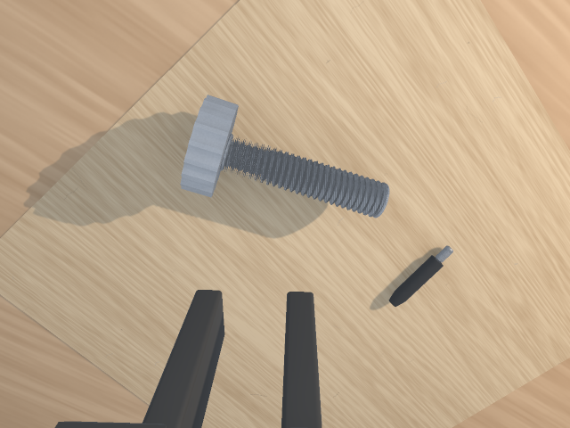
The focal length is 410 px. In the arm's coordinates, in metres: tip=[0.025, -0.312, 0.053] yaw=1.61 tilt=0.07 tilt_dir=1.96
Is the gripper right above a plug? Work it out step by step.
Plug: at (419, 276)
Where the gripper would land: (263, 172)
Gap right in the image ≈ 0.098 m
Gap up in the image ≈ -0.065 m
Image right, in the arm's axes = (cos(yaw), sin(yaw)) = (cos(1.61), sin(1.61)) = (-0.039, 0.999)
Image up, in the arm's axes = (-sin(yaw), cos(yaw)) = (-0.999, -0.039)
Move = gap right × image right + gap up × image up = 0.098 × (-0.039, 0.999) + (-0.065) × (-0.999, -0.039) = (0.061, 0.100) m
Target = tip + move = (0.025, -0.312) + (0.061, 0.100) = (0.086, -0.212) m
Length of the move = √(0.061² + 0.100²) = 0.117 m
Lined up (within 0.02 m)? 0.117 ≥ 0.02, so no
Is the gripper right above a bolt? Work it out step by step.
Bolt: at (270, 165)
Where the gripper would land: (263, 172)
Gap right in the image ≈ 0.005 m
Gap up in the image ≈ 0.013 m
Image right, in the arm's axes = (cos(yaw), sin(yaw)) = (cos(1.61), sin(1.61)) = (-0.039, 0.999)
Image up, in the arm's axes = (-sin(yaw), cos(yaw)) = (-0.999, -0.039)
Move = gap right × image right + gap up × image up = 0.005 × (-0.039, 0.999) + 0.013 × (-0.999, -0.039) = (-0.013, 0.004) m
Target = tip + move = (0.025, -0.312) + (-0.013, 0.004) = (0.012, -0.308) m
Length of the move = √((-0.013)² + 0.004²) = 0.014 m
Lined up (within 0.02 m)? 0.014 < 0.02, so yes
